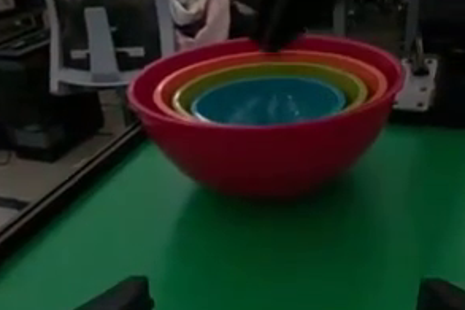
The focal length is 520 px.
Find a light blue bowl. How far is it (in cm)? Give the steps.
Pixel: (265, 100)
Edge pixels: (194, 100), (345, 100)
Size in pixels = 345 − 194 = 151 px
Physical size ≈ 15.7 cm
Depth = focal length × physical size / size in pixels = 520 × 15.7 / 151 = 54.1 cm
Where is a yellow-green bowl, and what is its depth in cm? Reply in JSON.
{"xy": [326, 73], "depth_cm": 55.0}
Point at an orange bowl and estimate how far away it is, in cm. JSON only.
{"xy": [370, 77], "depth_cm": 50.7}
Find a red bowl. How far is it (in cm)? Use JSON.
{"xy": [248, 161], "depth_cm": 42.1}
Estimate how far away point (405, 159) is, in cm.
55.7
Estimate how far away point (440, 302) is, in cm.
9.6
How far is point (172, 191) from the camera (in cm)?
54.2
